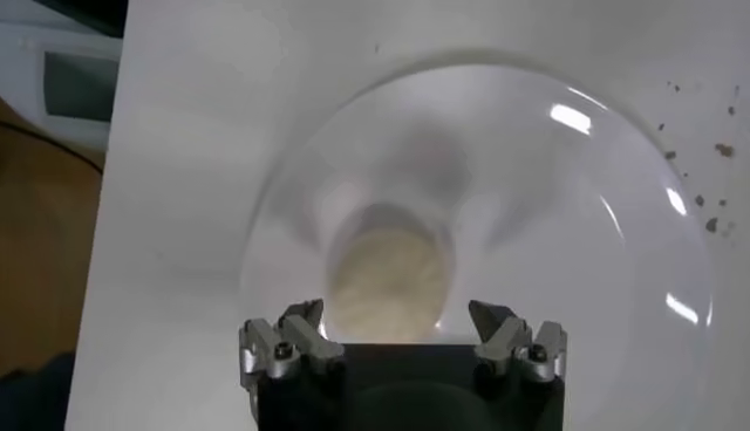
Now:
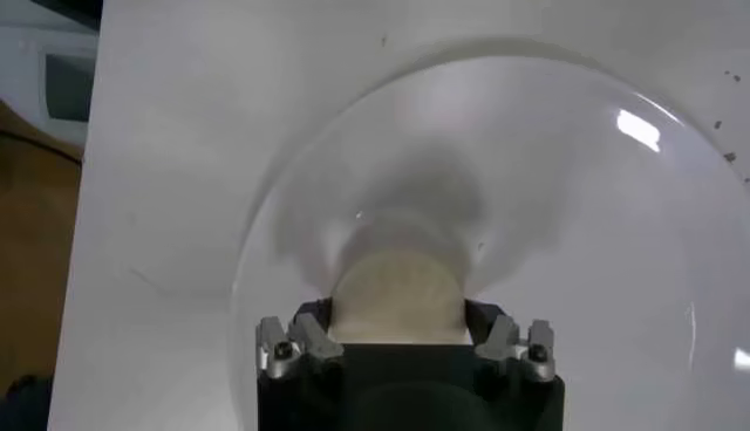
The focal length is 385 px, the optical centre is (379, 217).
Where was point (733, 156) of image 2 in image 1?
[673, 154]
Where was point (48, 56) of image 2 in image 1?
[47, 55]
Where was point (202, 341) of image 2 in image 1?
[211, 314]
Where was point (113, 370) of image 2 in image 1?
[130, 340]
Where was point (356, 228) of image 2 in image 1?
[352, 214]
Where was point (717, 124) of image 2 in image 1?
[661, 127]
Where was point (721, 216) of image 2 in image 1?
[665, 206]
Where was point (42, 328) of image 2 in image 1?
[32, 324]
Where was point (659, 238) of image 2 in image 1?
[614, 225]
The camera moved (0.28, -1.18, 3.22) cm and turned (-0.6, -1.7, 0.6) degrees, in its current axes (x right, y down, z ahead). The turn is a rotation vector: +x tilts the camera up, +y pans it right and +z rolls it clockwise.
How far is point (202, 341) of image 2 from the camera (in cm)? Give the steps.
In image 1: (211, 314)
Lens distortion: small
With the camera's turn undone = (211, 314) rotated by (0.6, 1.7, -0.6) degrees = (226, 310)
Shift in y = 310 − 341 = -31 px
Pixels from centre = 310 − 217 = 93 px
Depth = (focal length × move down − pixels from centre × move ahead) ÷ shift = (385 × (-1.18) − 93 × 3.22) ÷ (-31) = (-454.3 − 299.46) ÷ (-31) = -753.76 ÷ (-31) = 24.3 cm
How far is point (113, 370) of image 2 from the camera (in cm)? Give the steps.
In image 1: (130, 340)
Lens distortion: small
With the camera's turn undone = (130, 340) rotated by (0.6, 1.7, -0.6) degrees = (148, 336)
Shift in x = 148 − 113 = 35 px
Pixels from centre = 148 − 379 = -231 px
Depth = (focal length × move right − pixels from centre × move ahead) ÷ shift = (385 × 0.28 − (-231) × 3.22) ÷ 35 = (107.8 − (-743.82)) ÷ 35 = 851.62 ÷ 35 = 24.3 cm
